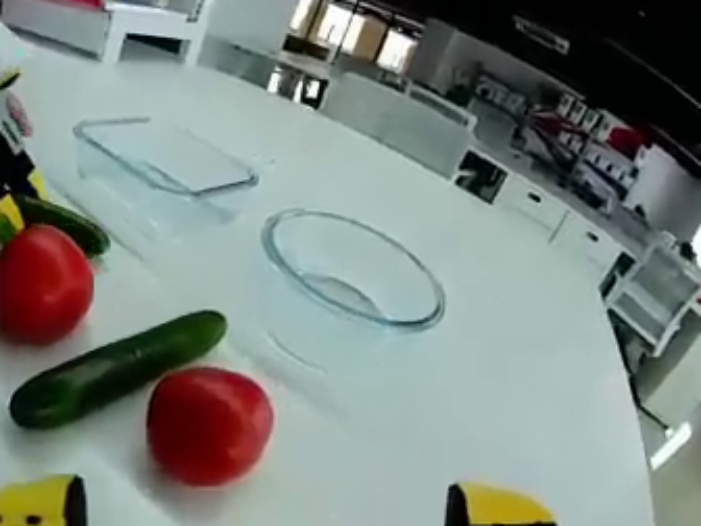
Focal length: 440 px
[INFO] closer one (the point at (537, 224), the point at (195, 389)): The point at (195, 389)
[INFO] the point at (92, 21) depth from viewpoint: 0.889m
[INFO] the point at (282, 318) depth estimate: 0.369m
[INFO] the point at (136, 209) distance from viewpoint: 0.410m
